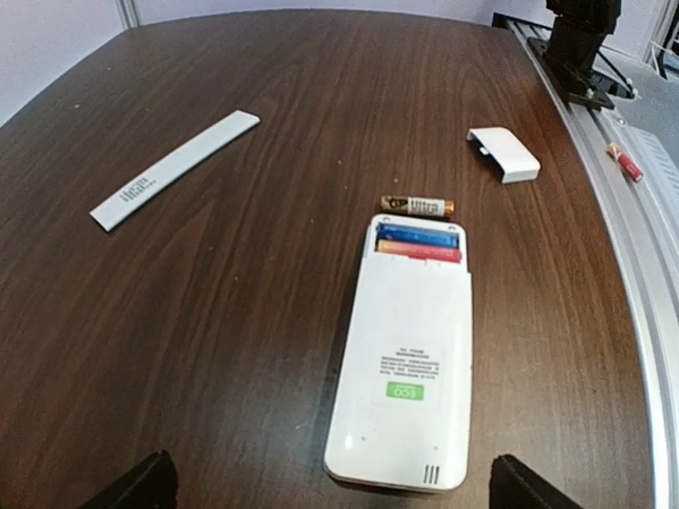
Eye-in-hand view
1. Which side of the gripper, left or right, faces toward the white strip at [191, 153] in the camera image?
left
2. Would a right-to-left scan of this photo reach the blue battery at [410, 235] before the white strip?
yes
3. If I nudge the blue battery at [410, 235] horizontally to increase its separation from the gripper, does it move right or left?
right
